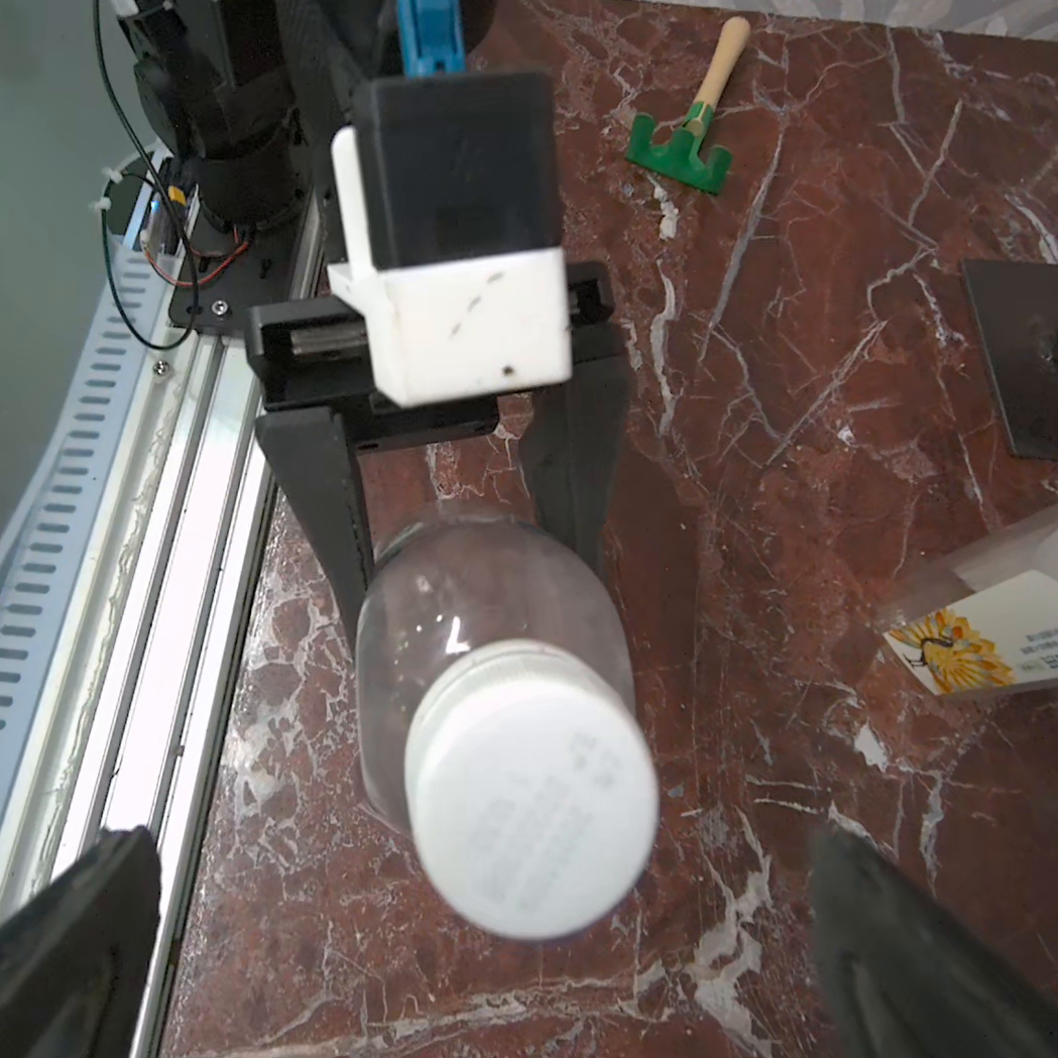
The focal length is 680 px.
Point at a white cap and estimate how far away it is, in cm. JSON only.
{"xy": [530, 767], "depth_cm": 10.3}
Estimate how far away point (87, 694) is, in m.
0.359
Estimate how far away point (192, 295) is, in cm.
44.2
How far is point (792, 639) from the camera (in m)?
0.380
